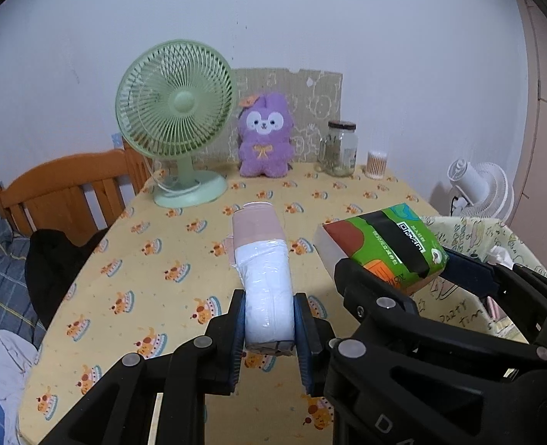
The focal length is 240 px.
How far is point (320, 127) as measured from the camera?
636 mm

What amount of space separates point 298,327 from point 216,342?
3.5cm

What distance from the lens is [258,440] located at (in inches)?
5.08

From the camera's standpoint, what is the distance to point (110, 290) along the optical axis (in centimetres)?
26.1

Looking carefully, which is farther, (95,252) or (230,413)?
(95,252)

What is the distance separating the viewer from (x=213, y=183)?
0.509 m

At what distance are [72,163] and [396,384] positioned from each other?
87.8cm

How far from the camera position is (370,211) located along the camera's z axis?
441 mm

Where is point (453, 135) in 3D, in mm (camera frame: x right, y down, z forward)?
(672, -334, 655)

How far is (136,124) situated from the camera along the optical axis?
310 mm

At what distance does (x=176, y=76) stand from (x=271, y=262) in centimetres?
34.9

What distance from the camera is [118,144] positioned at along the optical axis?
1.872 ft

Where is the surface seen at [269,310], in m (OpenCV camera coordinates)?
(-0.002, 0.040, 0.103)

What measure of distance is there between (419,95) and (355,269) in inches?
30.83

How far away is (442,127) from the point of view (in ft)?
2.099

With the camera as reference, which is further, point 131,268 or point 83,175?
point 83,175

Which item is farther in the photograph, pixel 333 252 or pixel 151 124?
pixel 151 124

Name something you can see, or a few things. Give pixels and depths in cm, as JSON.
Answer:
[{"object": "white-and-pink roll", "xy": [265, 275], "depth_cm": 11.7}]
